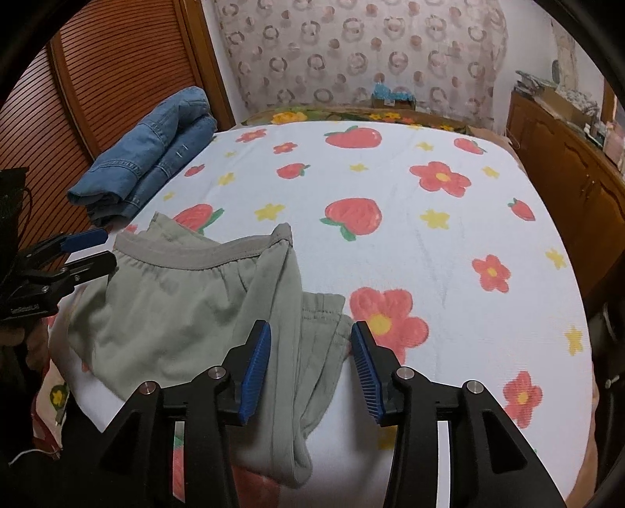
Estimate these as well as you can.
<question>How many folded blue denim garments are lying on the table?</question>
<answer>There is one folded blue denim garment on the table.</answer>
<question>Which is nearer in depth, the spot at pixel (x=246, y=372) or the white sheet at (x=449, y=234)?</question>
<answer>spot at pixel (x=246, y=372)</answer>
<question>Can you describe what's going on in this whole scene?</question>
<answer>A table covered with a white cloth printed with strawberries, flowers and stars holds a crumpled greyish-green garment and a folded piece of blue denim. Black gripper jaws with blue pads reach in from the bottom, and another gripper is visible at the left. Behind the table are a patterned curtain and wooden furniture.</answer>
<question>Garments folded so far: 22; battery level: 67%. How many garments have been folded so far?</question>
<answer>22 garments</answer>
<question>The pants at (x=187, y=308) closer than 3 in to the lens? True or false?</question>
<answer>False</answer>
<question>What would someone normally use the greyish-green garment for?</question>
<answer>Wearing as clothing</answer>
